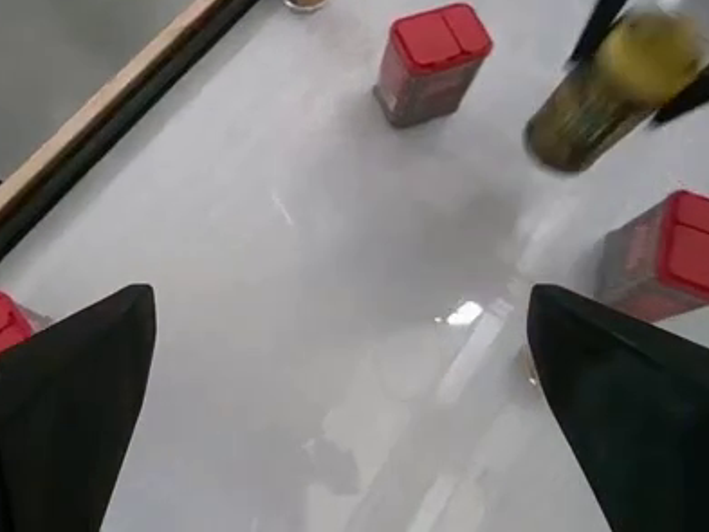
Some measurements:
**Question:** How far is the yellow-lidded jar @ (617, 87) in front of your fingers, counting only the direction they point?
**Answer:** Close to 20.2 centimetres.

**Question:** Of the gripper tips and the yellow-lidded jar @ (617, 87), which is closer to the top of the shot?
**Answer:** The yellow-lidded jar @ (617, 87) is closer to the top edge than the gripper tips.

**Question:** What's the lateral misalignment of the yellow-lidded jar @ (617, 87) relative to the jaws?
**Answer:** Something like 15.3 centimetres right.

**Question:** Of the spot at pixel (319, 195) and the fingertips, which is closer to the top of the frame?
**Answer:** The spot at pixel (319, 195) is nearer the top of the frame than the fingertips.

